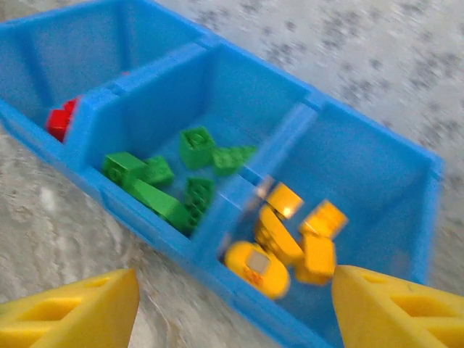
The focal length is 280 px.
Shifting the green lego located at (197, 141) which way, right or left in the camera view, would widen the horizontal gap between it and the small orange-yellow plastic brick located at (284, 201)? Left.
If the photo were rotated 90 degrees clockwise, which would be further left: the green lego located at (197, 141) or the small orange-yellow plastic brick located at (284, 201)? The small orange-yellow plastic brick.
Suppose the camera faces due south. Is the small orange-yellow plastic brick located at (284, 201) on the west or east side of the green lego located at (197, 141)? West.
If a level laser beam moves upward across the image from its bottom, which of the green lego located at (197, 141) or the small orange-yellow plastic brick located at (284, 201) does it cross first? The small orange-yellow plastic brick.
